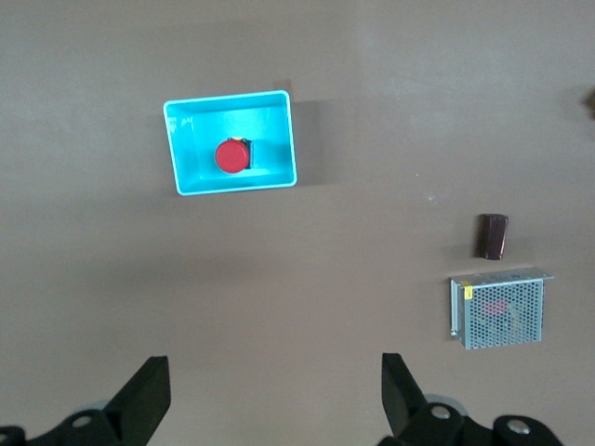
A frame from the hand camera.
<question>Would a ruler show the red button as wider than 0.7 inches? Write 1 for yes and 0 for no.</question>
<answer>1</answer>
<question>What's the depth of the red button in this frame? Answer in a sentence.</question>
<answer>The scene depth at the red button is 16.2 inches.</answer>
